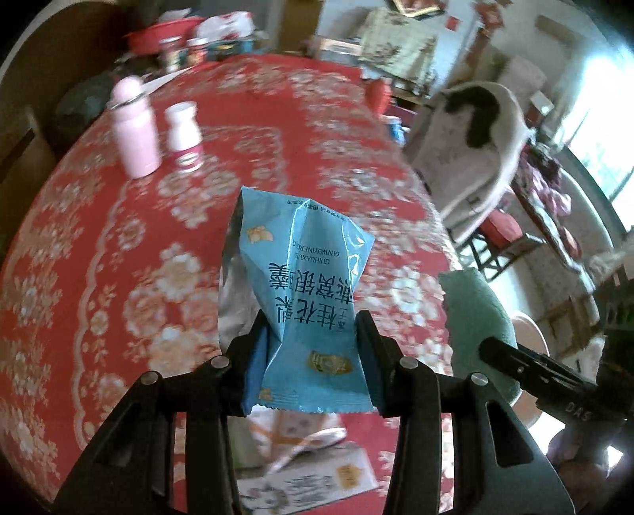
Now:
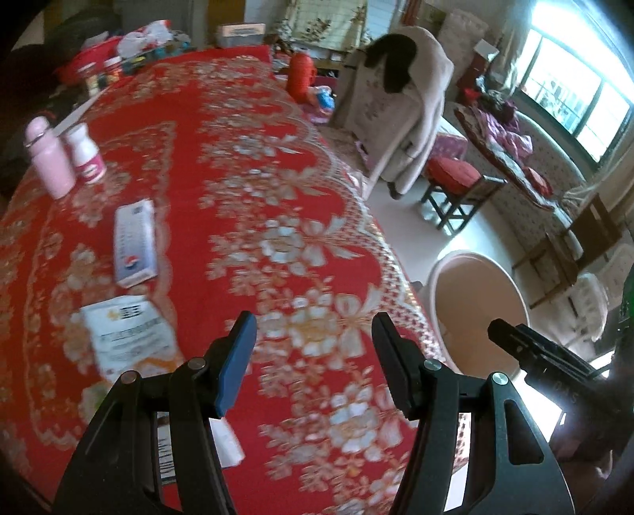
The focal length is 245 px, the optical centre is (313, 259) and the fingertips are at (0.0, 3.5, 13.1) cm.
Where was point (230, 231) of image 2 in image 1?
[364, 274]
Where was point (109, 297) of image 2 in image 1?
[218, 318]
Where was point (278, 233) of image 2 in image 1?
[403, 284]
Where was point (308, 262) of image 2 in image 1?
[426, 315]
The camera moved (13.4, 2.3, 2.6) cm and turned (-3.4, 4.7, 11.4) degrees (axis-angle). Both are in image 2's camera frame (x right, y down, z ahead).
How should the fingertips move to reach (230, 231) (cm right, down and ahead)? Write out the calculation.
Same point in image 1: (364, 274)
Lens distortion: small
Corrected for the turn = (364, 274) rotated by (3.4, -4.7, -11.4) degrees = (344, 251)
Parallax in x = 344 - 230 = 114 px
Pixels from centre = 344 - 313 = 31 px
Depth = (focal length * move right - pixels from centre * move ahead) / parallax = (245 * 13.4 - 31 * 2.6) / 114 = (3283 - 80.6) / 114 = 3202.4 / 114 = 28.1 cm
Right of the camera ~ -10.0 cm
Down from the camera ~ -3.3 cm
From the fingertips = (right, down, depth) - fingertips = (-10.0, -3.3, 28.1) - (0.0, 3.5, 13.1) = (-10.0, -6.8, 15.0) cm
Between the fingers? no
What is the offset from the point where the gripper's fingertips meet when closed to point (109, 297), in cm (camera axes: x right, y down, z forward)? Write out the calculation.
Same point in image 1: (218, 318)
Lens distortion: too large to triangulate
Estimated depth ~ 20.2 cm
Right of the camera ~ -23.0 cm
Down from the camera ~ 4.4 cm
From the fingertips = (right, down, depth) - fingertips = (-23.0, 4.4, 20.2) - (0.0, 3.5, 13.1) = (-23.0, 0.9, 7.1) cm
Between the fingers? no
